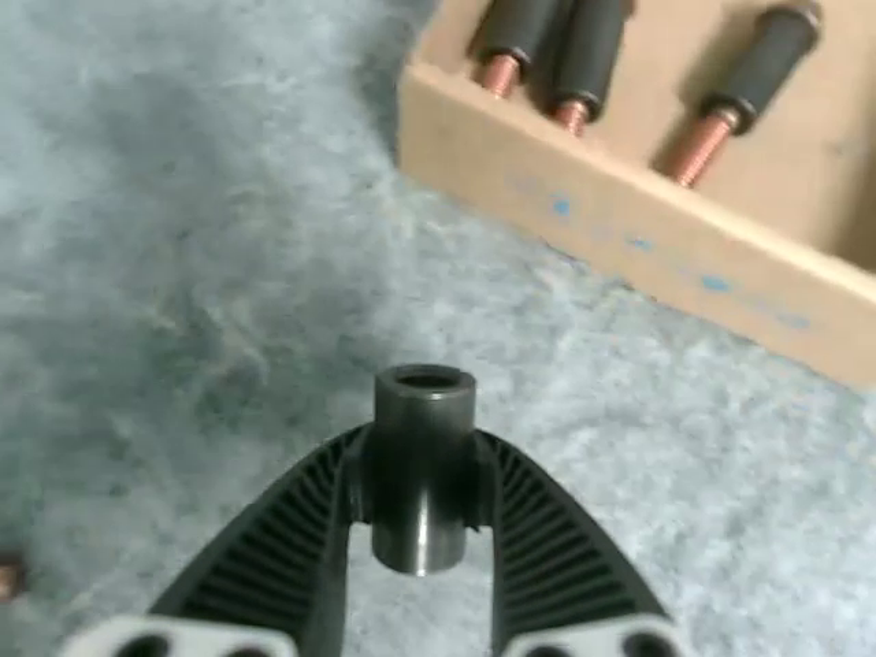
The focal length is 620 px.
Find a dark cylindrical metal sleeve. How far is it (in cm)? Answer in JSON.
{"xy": [789, 26], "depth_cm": 18.5}
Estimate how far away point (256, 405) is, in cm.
16.4
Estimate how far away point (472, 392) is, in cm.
11.5
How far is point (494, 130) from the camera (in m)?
0.137
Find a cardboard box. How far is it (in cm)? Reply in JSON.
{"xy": [764, 252], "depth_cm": 13.4}
